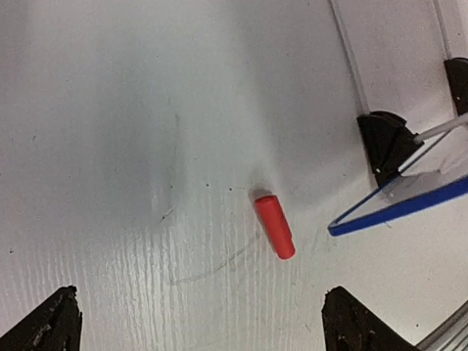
side offset the red marker ... Right: 0.035 metres
TCP to the red marker along tool axis ... 0.087 metres
